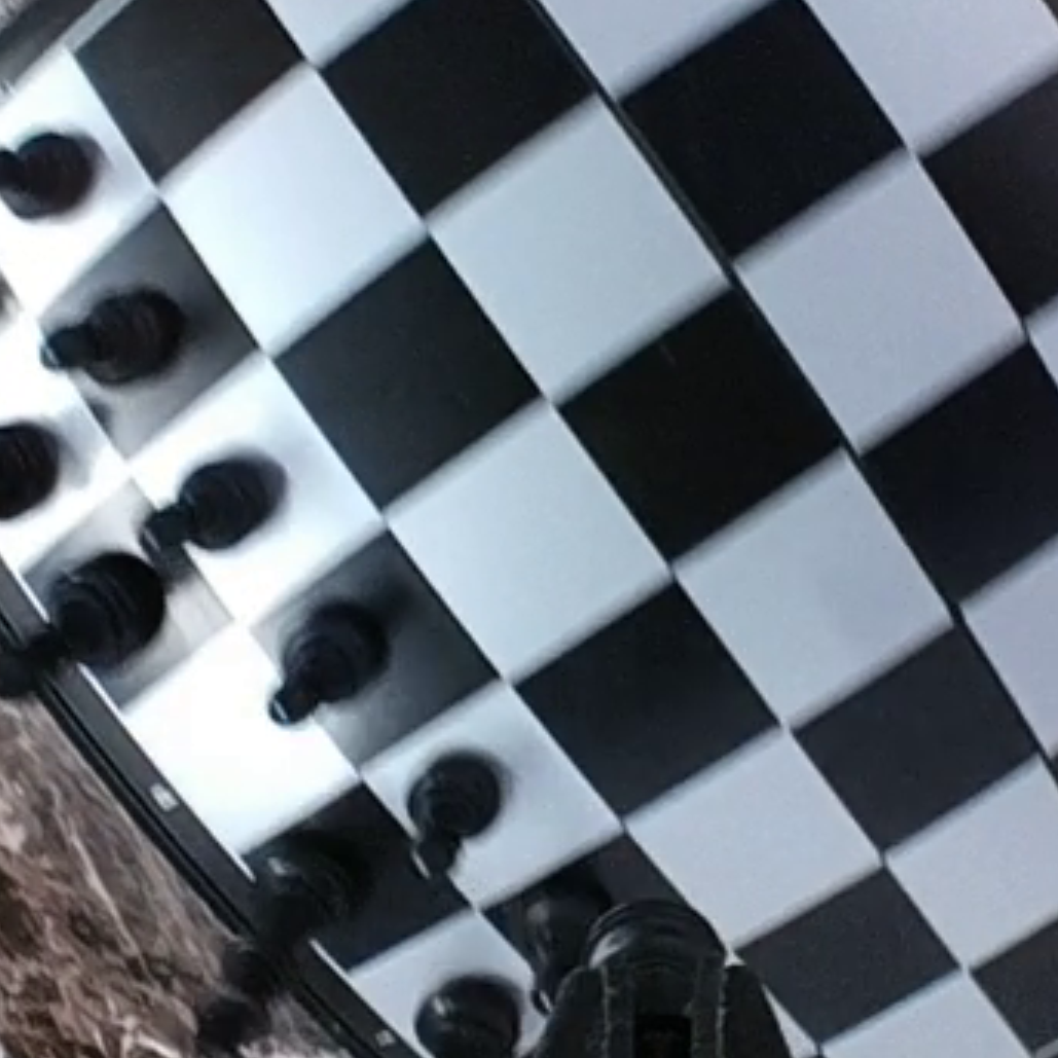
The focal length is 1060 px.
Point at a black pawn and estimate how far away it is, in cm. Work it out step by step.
Location: (337, 655)
Edge pixels: (293, 640), (348, 695)
Apparent size = sqrt((348 - 293)**2 + (695 - 640)**2) = 78 px
True size ~ 1.2 cm
Distance from the camera = focal length * true size / apparent size = 1060 * 1.2 / 78 = 16.3 cm
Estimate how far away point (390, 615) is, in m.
0.161
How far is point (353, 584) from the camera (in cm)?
16.0
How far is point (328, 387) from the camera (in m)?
0.154
